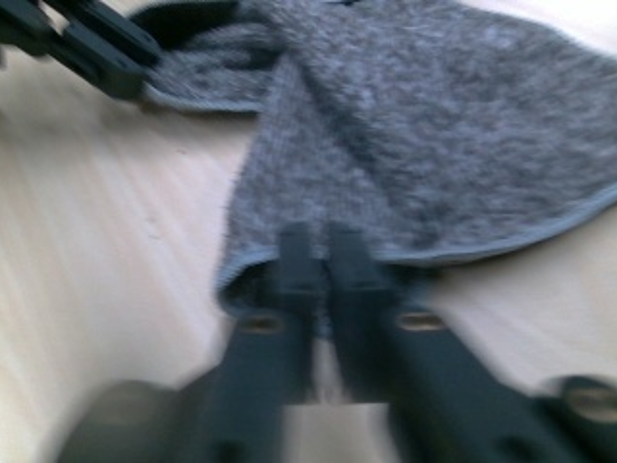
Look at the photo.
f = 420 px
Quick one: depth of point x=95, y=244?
About 7.0 in.
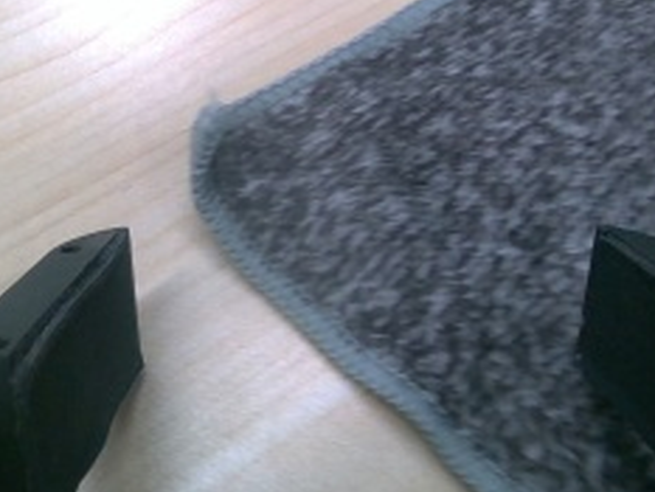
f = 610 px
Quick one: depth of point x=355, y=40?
About 5.7 in.
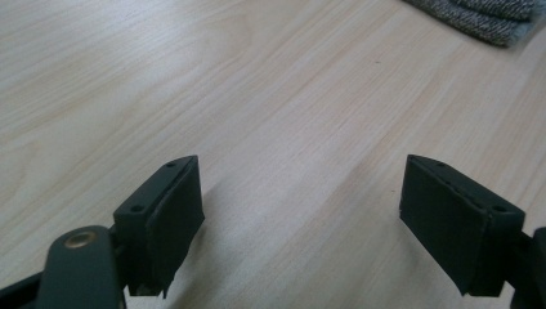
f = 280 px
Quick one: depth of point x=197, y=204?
About 3.5 in.
